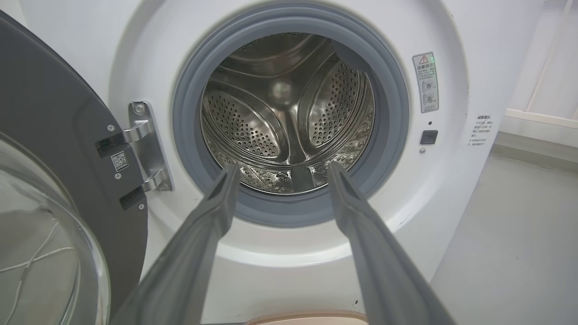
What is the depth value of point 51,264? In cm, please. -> 20.7 cm
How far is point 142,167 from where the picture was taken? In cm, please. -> 33.0 cm
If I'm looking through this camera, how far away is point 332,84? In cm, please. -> 68.7 cm
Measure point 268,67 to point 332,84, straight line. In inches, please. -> 8.0 in
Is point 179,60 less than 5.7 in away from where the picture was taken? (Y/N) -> N
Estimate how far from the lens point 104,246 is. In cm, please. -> 25.6 cm
